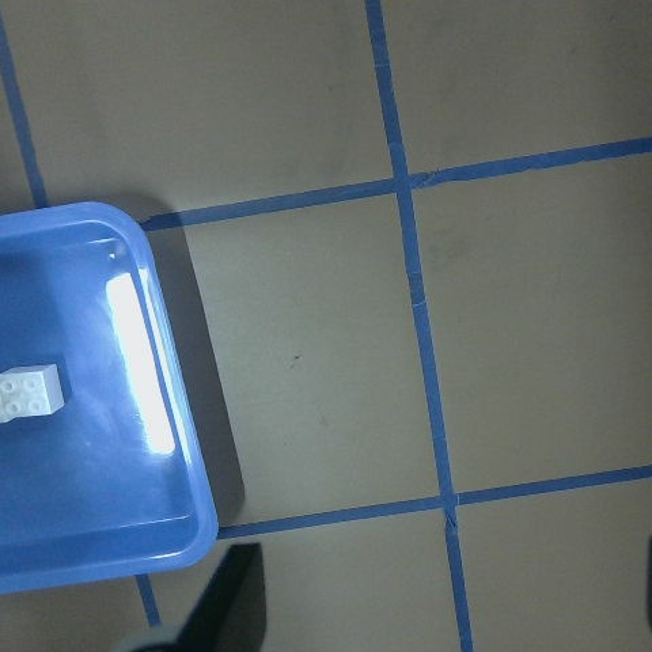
How far must the jaws travel forward to reach the level of the tray at column 192, row 503?
Answer: 31 centimeters
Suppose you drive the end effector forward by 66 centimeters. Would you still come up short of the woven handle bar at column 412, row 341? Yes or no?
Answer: no woven handle bar visible
